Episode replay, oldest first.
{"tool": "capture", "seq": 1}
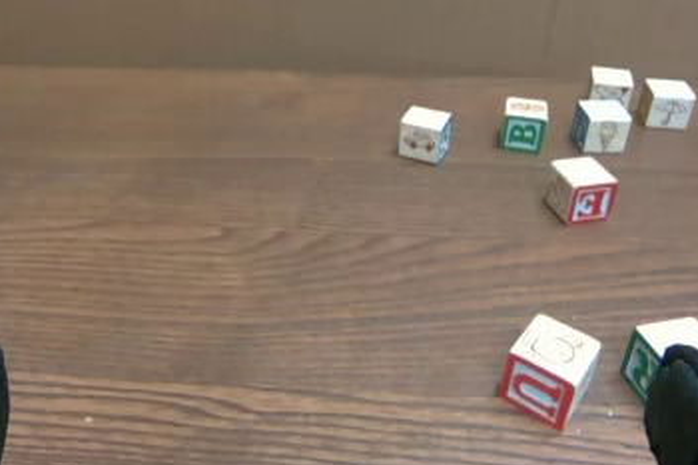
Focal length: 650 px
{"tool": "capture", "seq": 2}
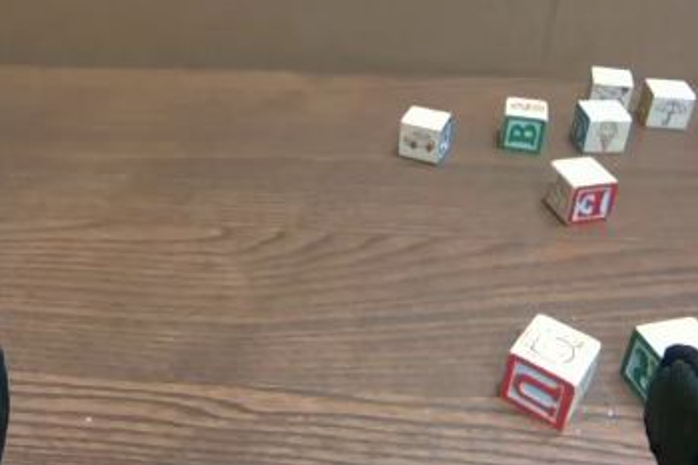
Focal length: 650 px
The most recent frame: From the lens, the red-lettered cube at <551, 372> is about 270 millimeters away.
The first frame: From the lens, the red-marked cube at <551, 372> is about 271 millimeters away.
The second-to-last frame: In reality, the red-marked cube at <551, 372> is 35 millimeters wide.
